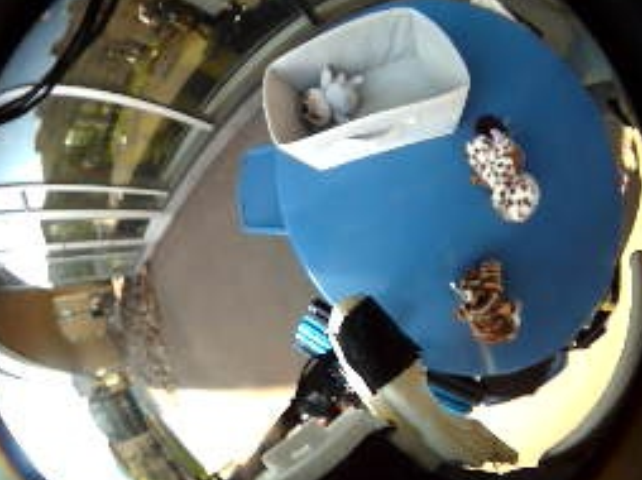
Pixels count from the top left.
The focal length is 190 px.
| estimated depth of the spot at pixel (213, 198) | 179 centimetres |
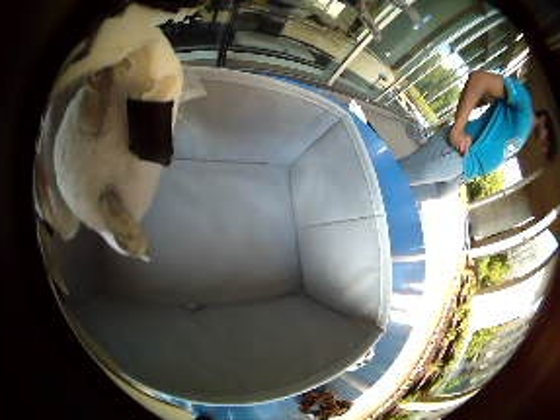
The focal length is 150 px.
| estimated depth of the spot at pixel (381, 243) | 11 centimetres |
